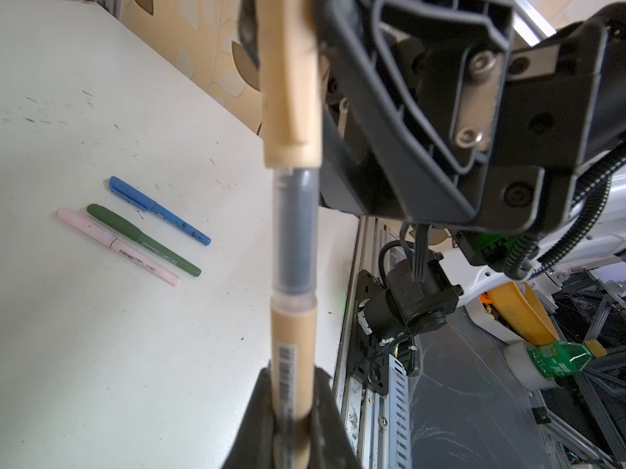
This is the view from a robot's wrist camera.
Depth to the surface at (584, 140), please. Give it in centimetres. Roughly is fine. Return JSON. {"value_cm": 9}
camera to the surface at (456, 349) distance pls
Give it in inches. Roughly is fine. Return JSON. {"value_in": 22}
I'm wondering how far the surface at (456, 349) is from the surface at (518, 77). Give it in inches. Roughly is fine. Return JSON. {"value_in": 23}
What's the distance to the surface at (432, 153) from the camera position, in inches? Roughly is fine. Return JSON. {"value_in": 3}
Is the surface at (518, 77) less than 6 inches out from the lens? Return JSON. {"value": true}
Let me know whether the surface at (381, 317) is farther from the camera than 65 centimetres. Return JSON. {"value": false}
